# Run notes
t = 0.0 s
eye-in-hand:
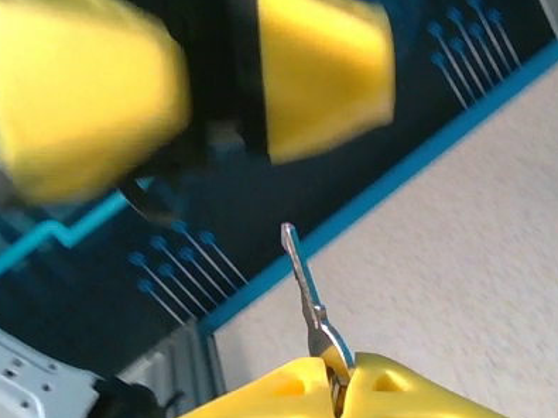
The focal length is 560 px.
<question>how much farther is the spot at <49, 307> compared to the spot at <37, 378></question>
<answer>333 mm</answer>
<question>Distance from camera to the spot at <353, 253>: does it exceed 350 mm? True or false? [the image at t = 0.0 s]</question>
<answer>true</answer>
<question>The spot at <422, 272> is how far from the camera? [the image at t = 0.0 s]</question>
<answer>592 mm</answer>
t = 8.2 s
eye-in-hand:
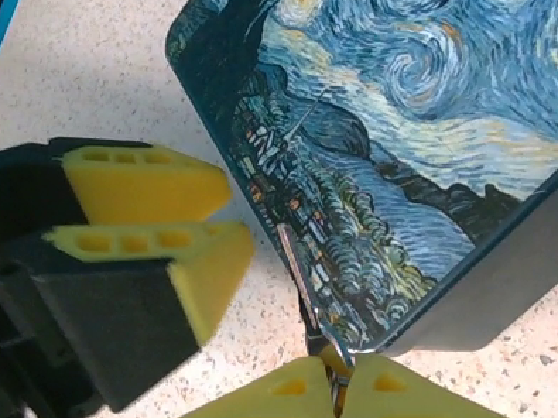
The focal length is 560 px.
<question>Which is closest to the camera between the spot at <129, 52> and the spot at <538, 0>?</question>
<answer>the spot at <538, 0></answer>
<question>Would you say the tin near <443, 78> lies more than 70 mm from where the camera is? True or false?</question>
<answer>true</answer>
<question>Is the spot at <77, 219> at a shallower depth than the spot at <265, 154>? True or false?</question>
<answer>false</answer>
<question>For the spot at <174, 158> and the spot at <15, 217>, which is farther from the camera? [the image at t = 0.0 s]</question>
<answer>the spot at <15, 217></answer>
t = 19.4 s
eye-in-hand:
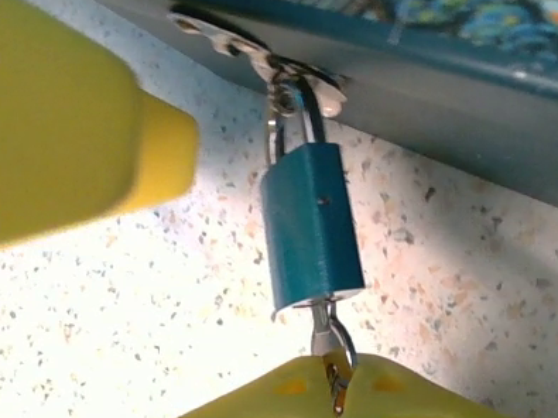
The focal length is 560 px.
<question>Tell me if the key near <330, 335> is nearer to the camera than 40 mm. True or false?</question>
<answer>false</answer>
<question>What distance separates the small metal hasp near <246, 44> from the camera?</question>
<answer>87 mm</answer>
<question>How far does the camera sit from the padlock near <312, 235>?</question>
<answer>86 mm</answer>
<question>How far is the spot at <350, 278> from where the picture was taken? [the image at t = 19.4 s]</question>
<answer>84 mm</answer>
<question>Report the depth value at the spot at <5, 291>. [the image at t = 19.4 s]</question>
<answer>235 mm</answer>
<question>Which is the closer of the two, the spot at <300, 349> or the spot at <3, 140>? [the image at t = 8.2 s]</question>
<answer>the spot at <300, 349></answer>
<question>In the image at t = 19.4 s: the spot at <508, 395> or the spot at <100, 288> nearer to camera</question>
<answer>the spot at <508, 395></answer>
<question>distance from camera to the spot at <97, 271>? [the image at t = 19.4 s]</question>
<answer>201 mm</answer>
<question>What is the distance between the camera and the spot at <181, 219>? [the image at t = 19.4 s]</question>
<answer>182 mm</answer>
